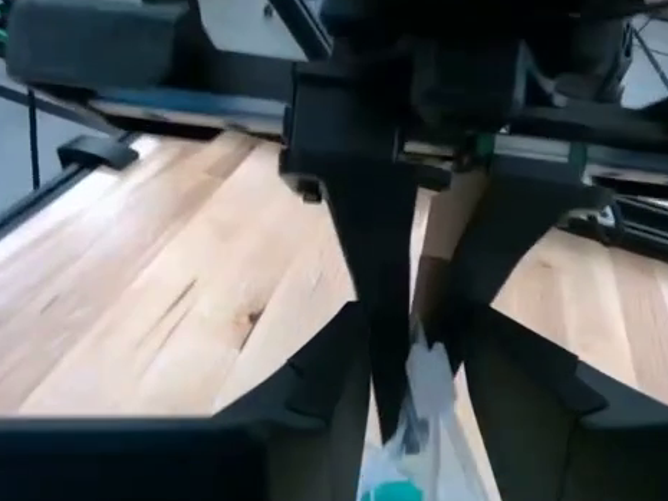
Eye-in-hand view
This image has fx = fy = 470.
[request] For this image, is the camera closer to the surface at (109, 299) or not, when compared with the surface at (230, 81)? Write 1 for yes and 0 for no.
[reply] 0
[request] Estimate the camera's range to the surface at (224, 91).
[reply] Its depth is about 10.7 cm.
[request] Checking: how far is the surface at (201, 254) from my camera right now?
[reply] Somewhere near 35.5 cm.
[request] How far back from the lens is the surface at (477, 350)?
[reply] Close to 9.0 cm.
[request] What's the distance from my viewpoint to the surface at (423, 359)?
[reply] The surface at (423, 359) sits about 11.4 cm away.
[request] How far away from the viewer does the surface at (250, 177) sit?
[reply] Depth: 43.4 cm.
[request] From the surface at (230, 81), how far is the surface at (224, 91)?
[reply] Close to 0.3 cm.
